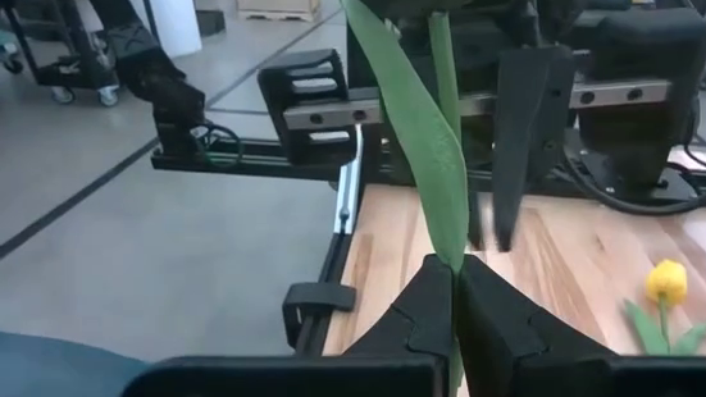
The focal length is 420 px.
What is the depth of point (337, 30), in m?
4.80
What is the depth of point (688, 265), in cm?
43.7
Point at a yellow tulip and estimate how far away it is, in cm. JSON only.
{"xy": [668, 275], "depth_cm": 37.7}
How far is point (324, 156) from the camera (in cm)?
21.3
